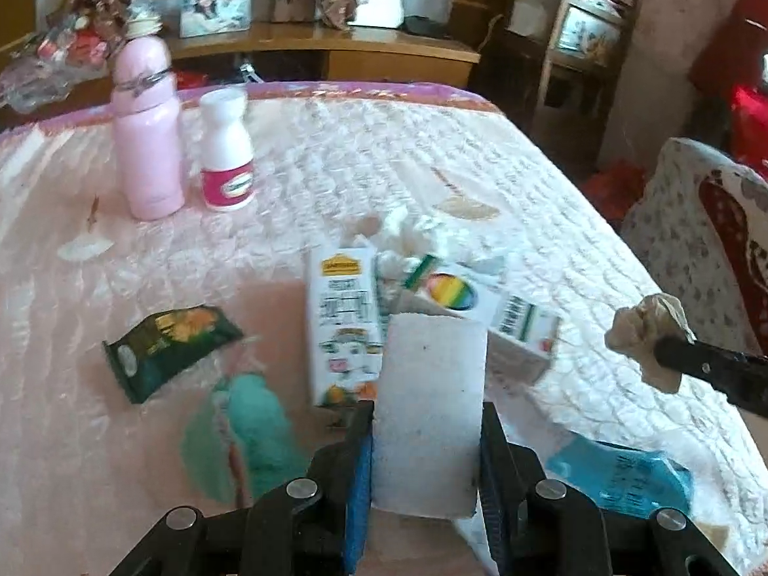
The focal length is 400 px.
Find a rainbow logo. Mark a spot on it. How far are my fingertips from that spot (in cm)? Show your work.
Where the fingertips would meet: pixel (423, 423), depth ≈ 13.1 cm
Rainbow logo: pixel (449, 290), depth ≈ 25.0 cm
Forward = object depth - fingertip depth = 25.0 - 13.1 = 11.9 cm
Right of the fingertips ≈ 1.6 cm
Down from the fingertips ≈ -5.2 cm
Distance = sqrt(forward^2 + right^2 + down^2) = sqrt(11.9^2 + 1.6^2 + (-5.2)^2) = 13.1 cm
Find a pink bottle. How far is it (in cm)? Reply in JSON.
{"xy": [143, 101], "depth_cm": 22.4}
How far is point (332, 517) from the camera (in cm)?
7.2
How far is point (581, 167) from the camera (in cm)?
146.2
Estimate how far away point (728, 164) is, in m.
0.694
